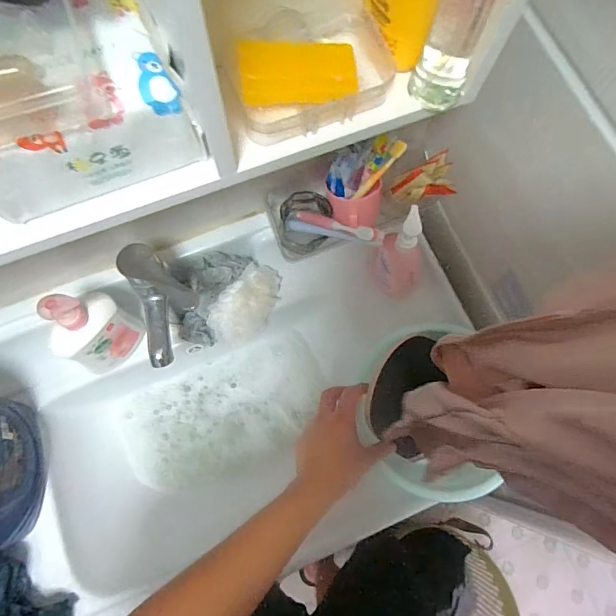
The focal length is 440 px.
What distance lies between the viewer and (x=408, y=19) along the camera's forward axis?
0.330m

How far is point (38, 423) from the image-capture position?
2.039 ft

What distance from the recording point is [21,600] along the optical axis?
529mm

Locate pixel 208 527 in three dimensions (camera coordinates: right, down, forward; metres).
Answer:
(-0.152, 0.335, 0.667)

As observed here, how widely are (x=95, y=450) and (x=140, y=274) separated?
1.042ft

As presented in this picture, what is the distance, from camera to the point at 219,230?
641mm

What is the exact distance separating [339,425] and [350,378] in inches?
7.94

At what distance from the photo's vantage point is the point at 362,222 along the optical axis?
1.910ft

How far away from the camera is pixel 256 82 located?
0.327 m

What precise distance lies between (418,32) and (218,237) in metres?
0.392

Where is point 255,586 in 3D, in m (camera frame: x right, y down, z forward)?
(-0.047, 0.249, 0.390)

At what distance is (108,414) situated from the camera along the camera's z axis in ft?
2.254

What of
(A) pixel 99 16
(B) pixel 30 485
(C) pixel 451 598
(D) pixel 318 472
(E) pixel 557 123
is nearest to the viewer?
(A) pixel 99 16

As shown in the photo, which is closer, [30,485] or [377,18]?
[377,18]

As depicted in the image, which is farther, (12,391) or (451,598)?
(451,598)

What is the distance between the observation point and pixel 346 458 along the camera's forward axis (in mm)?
502

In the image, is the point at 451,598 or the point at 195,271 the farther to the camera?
the point at 451,598

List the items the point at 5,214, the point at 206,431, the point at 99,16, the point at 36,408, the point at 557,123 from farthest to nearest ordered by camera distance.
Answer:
the point at 206,431 → the point at 36,408 → the point at 557,123 → the point at 5,214 → the point at 99,16

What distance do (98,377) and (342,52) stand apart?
58.5 centimetres

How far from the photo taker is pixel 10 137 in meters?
0.256

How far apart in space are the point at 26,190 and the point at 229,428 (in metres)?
0.517

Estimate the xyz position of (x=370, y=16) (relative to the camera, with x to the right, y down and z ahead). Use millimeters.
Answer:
(51, -237, 355)

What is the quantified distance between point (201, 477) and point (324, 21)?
63.7cm
